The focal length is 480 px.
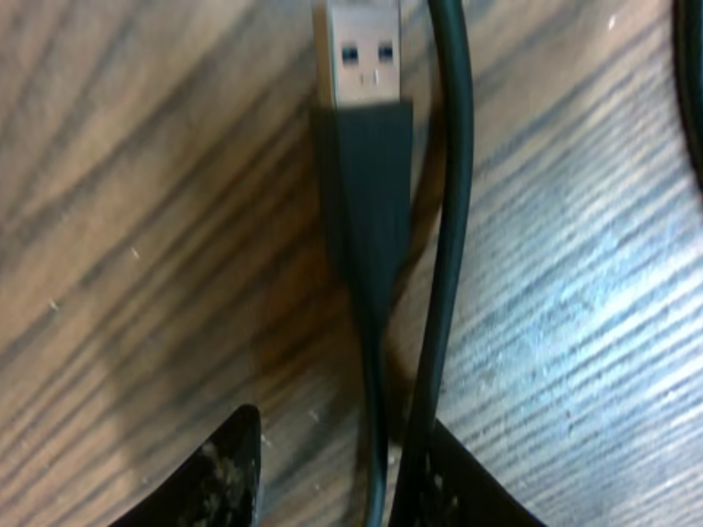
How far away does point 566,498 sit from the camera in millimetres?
102

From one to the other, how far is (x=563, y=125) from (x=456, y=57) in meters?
0.020

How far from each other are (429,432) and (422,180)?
0.139ft

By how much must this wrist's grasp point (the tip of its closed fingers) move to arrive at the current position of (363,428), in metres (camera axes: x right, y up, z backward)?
(0.006, 0.000, -0.003)

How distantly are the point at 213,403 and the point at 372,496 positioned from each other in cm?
4.0

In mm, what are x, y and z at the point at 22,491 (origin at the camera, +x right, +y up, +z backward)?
(-79, -55, -111)

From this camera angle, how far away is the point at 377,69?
7.3cm

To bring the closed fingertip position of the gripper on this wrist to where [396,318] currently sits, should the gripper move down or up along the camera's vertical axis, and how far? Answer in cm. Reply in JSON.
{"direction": "up", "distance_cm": 2.4}

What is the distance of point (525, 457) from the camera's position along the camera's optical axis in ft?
0.325

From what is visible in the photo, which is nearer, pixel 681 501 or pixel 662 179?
pixel 662 179

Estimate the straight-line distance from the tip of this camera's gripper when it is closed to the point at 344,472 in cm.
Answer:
1.4

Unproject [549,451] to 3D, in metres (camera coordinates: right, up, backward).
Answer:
(0.041, -0.039, -0.098)

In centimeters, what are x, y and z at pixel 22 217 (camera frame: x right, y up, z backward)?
(-6.0, 0.8, -8.5)

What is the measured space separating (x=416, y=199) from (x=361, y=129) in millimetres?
15

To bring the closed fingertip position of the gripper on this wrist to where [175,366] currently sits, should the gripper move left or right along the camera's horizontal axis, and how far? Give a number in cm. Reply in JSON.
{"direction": "left", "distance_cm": 3.3}

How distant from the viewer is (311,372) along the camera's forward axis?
9.4 centimetres

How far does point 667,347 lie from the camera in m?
0.088

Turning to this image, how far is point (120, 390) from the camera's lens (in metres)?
0.098

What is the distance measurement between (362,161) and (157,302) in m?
0.048

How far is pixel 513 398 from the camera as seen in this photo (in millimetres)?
94

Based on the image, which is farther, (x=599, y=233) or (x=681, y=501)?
(x=681, y=501)

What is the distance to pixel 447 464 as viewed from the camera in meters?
0.070

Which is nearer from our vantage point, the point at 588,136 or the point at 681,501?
the point at 588,136

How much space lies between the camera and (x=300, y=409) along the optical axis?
9.7 centimetres
